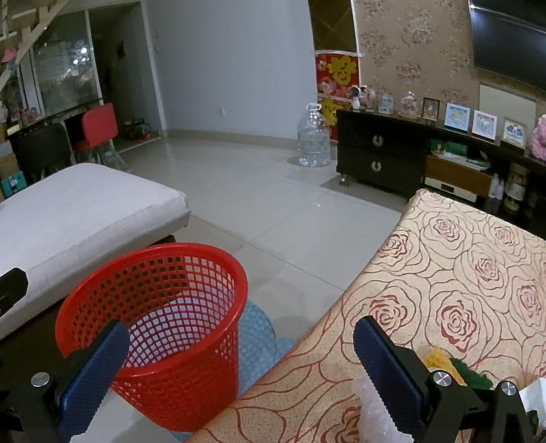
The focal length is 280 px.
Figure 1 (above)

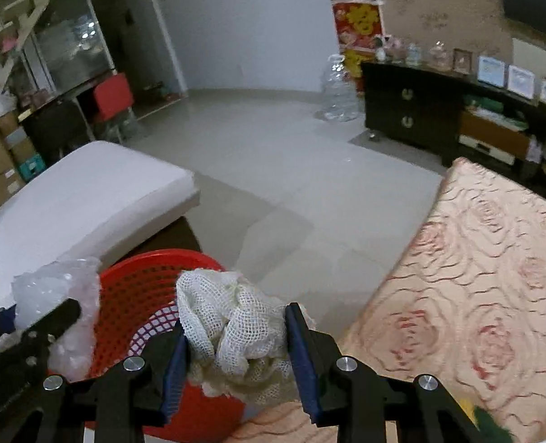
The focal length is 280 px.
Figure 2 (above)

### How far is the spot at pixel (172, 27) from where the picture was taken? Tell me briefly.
Somewhere near 105.6 inches.

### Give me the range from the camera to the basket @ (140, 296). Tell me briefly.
Around 12.2 inches.

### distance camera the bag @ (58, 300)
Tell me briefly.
Around 5.9 inches.

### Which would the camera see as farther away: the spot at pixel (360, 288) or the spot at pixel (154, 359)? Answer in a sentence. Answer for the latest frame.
It's the spot at pixel (360, 288).

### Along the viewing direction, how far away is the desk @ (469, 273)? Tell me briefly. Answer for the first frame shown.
Depth: 13.4 inches.

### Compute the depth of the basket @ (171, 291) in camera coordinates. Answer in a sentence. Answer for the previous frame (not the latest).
Its depth is about 14.1 inches.

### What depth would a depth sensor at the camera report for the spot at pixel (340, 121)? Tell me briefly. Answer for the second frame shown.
66.7 inches, roughly.

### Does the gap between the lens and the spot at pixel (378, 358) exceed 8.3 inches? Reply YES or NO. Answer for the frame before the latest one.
NO.

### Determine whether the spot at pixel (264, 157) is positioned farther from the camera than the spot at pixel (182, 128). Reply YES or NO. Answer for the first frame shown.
NO.

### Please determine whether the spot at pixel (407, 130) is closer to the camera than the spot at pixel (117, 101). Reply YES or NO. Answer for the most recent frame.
YES.

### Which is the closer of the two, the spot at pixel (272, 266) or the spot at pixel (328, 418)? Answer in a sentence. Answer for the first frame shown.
The spot at pixel (328, 418) sits closer.

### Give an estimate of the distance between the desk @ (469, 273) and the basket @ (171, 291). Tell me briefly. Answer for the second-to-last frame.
Estimated: 17.4 inches.

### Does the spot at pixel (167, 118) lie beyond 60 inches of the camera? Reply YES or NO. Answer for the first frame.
YES.

